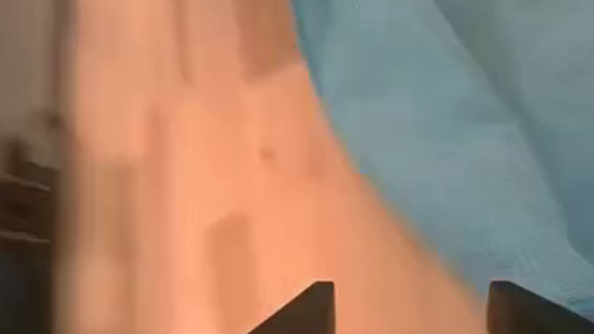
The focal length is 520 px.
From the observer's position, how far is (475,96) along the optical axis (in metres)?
0.215

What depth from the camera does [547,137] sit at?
201mm

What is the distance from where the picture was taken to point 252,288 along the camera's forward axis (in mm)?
280

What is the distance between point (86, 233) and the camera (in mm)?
393

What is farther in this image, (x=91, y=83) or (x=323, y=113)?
(x=91, y=83)

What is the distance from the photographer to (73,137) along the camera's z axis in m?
0.436

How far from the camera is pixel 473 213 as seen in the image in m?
0.203

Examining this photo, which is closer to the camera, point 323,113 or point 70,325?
point 323,113

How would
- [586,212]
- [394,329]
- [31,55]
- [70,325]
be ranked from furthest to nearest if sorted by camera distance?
1. [31,55]
2. [70,325]
3. [394,329]
4. [586,212]

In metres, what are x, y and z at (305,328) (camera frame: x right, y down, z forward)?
(0.002, 0.025, 0.079)

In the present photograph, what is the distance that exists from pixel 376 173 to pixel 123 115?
0.230 meters

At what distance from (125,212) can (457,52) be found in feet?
0.808

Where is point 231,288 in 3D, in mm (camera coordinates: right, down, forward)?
(-35, 67, 290)

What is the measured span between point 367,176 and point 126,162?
0.206m

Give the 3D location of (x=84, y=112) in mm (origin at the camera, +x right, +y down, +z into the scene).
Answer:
(-162, -41, 435)

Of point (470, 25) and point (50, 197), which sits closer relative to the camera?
point (470, 25)

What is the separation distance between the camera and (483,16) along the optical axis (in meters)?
0.234

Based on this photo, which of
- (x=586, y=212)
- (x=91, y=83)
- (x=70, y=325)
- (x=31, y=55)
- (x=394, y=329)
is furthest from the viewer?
(x=31, y=55)

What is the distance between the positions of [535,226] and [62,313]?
0.333m

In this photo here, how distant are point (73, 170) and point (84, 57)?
97 mm

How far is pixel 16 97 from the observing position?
50.8cm

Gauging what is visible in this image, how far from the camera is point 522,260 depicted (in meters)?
0.187

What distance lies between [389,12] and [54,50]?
0.349 meters
